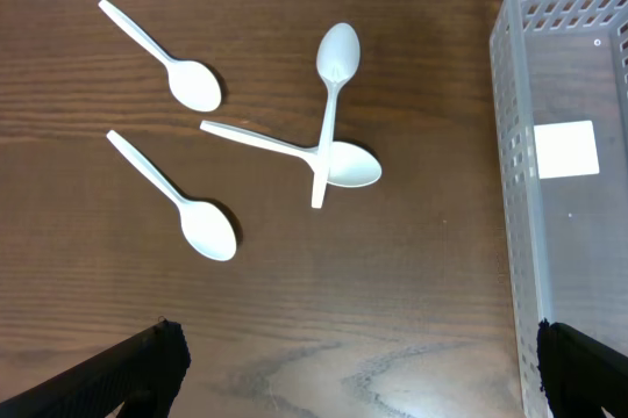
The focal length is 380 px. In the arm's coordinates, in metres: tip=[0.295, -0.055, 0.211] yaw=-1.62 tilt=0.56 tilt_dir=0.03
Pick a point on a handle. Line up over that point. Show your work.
Handle: at (136, 158)
Going straight down, the gripper lands at: (369, 277)
Gap right in the picture ≈ -0.209 m
Gap up in the picture ≈ 0.102 m
Picture right, in the arm's axes = (cos(yaw), sin(yaw)) = (cos(-1.62), sin(-1.62)) = (-0.049, -0.999)
Picture up, in the arm's axes = (-sin(yaw), cos(yaw)) = (0.999, -0.049)
Move = gap right · picture right + gap up · picture up = -0.209 · (-0.049, -0.999) + 0.102 · (0.999, -0.049) = (0.112, 0.204) m
Target = tip + move = (0.295, -0.055) + (0.112, 0.204) = (0.407, 0.149) m
Length of the move = √(0.112² + 0.204²) = 0.233 m
Already lined up (within 0.02 m)? 0.233 ≥ 0.02, so no
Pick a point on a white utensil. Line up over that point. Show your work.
White utensil: at (206, 225)
Going straight down, the gripper lands at: (369, 277)
Gap right in the picture ≈ -0.138 m
Gap up in the picture ≈ 0.041 m
Picture right, in the arm's axes = (cos(yaw), sin(yaw)) = (cos(-1.62), sin(-1.62)) = (-0.049, -0.999)
Picture up, in the arm's axes = (-sin(yaw), cos(yaw)) = (0.999, -0.049)
Move = gap right · picture right + gap up · picture up = -0.138 · (-0.049, -0.999) + 0.041 · (0.999, -0.049) = (0.048, 0.136) m
Target = tip + move = (0.295, -0.055) + (0.048, 0.136) = (0.343, 0.081) m
Length of the move = √(0.048² + 0.136²) = 0.144 m
Already lined up (within 0.02 m)? 0.144 ≥ 0.02, so no
